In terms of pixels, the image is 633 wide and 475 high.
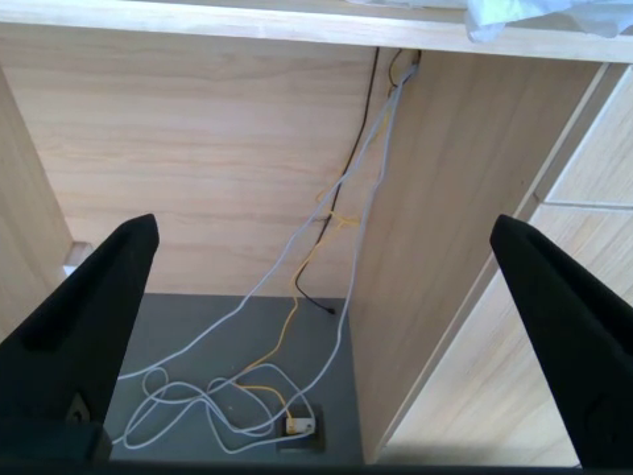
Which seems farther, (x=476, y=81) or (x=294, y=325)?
(x=294, y=325)

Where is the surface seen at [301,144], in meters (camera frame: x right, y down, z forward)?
(-0.030, -0.181, 0.882)

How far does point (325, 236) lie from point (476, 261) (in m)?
0.572

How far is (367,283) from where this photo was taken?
100.8cm

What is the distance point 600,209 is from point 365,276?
632mm

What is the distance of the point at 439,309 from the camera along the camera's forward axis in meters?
0.605

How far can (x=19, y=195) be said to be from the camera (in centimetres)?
81.7

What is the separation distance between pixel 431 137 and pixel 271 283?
648mm

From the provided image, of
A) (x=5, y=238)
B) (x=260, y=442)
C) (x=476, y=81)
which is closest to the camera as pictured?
(x=476, y=81)

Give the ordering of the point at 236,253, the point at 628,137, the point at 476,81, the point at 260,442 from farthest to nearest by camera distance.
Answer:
the point at 236,253 → the point at 260,442 → the point at 476,81 → the point at 628,137

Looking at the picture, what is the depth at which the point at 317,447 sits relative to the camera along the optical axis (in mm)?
981

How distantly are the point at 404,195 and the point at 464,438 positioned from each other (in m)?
0.436

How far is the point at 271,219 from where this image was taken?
3.345 feet

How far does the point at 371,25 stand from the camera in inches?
11.15

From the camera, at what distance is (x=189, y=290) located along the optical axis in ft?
3.911

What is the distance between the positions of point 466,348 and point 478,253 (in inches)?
5.41

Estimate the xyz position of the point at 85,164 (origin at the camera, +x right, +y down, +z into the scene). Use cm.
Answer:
(-47.4, -14.9, 89.9)

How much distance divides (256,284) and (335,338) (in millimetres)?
250

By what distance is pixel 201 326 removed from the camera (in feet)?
3.716

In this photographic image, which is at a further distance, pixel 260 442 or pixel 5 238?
pixel 260 442

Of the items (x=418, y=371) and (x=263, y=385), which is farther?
(x=263, y=385)

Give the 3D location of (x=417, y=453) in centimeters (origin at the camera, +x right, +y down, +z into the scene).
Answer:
(18.8, 40.5, 83.7)

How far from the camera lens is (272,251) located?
1092 mm
